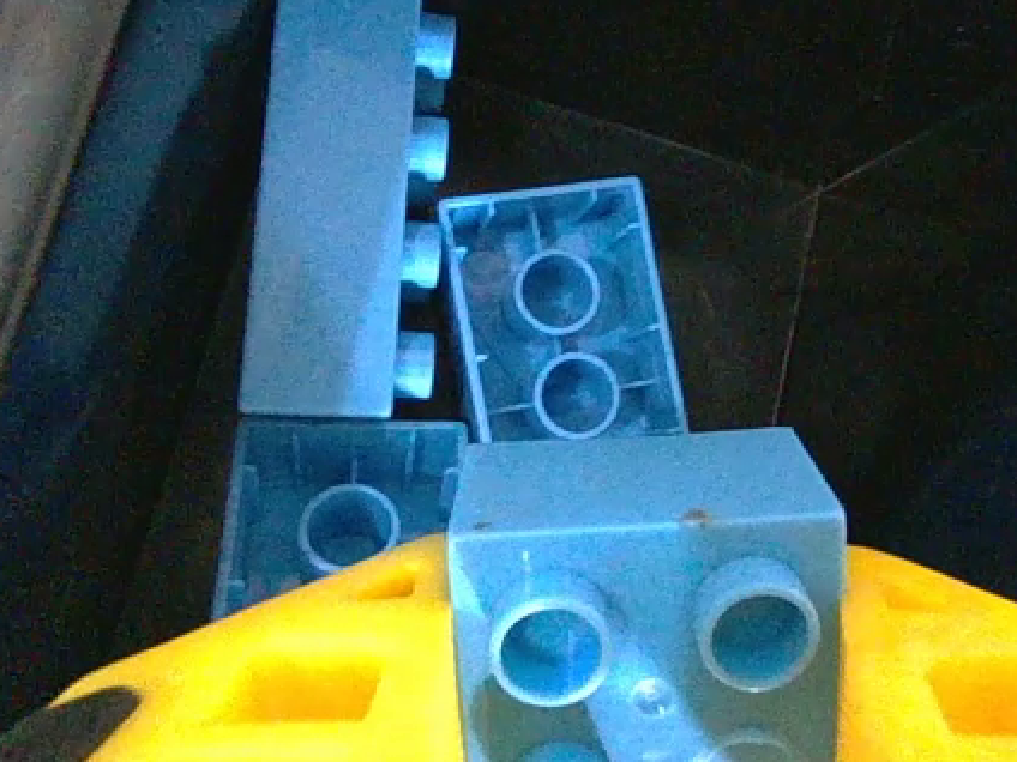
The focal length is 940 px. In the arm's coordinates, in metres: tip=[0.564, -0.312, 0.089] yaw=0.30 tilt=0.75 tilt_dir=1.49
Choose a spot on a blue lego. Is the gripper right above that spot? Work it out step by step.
Blue lego: at (641, 660)
Spot straight below the gripper: (651, 599)
Gap right in the picture ≈ -0.005 m
Gap up in the picture ≈ -0.004 m
Picture right, in the arm's axes = (cos(yaw), sin(yaw)) = (cos(0.30), sin(0.30)) = (0.955, 0.296)
Picture up, in the arm's axes = (-sin(yaw), cos(yaw)) = (-0.296, 0.955)
Move = gap right · picture right + gap up · picture up = -0.005 · (0.955, 0.296) + (-0.004) · (-0.296, 0.955) = (-0.004, -0.005) m
Target = tip + move = (0.564, -0.312) + (-0.004, -0.005) = (0.560, -0.317) m
Distance to move = √((-0.004)² + (-0.005)²) = 0.006 m
Lined up (within 0.02 m)? 0.006 < 0.02, so yes
